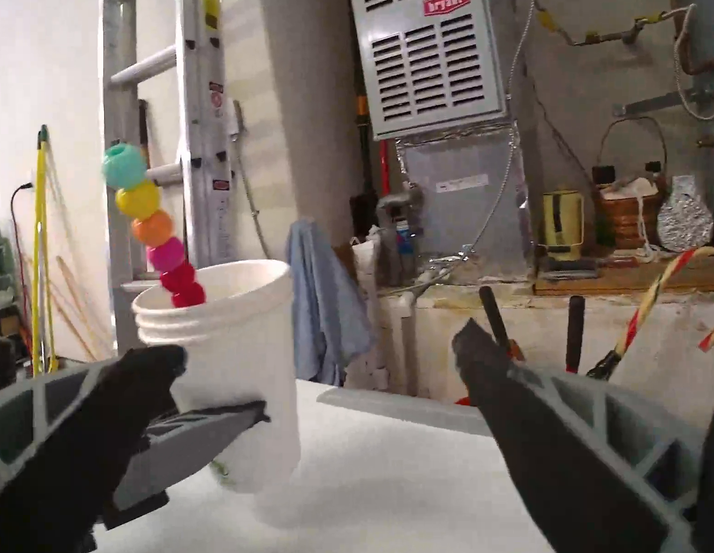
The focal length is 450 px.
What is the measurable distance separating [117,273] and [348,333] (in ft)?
2.308

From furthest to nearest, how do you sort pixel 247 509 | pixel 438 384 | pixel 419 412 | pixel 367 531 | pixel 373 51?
pixel 438 384 → pixel 373 51 → pixel 419 412 → pixel 247 509 → pixel 367 531

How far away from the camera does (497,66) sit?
1.030 metres

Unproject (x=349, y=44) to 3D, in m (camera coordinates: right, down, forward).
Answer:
(-0.021, -0.933, 1.698)

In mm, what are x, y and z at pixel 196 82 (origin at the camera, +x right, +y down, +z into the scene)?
(-394, -479, 1026)

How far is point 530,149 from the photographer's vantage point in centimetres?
145.2

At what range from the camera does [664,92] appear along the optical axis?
1.462m

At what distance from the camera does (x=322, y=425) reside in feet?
1.282

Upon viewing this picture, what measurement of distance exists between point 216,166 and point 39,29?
151.5 cm

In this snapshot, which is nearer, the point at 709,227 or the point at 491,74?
the point at 491,74

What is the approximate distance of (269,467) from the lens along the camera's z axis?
0.259m

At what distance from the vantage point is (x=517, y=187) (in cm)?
125.4

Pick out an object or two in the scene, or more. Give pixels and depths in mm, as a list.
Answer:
- bead stick (156, 230): 176 mm

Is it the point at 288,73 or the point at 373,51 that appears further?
the point at 288,73

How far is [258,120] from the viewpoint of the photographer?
1335 millimetres

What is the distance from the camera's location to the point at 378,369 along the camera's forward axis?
1.389m

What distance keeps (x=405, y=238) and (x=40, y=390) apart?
137.7 centimetres

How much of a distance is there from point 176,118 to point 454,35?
0.966 m
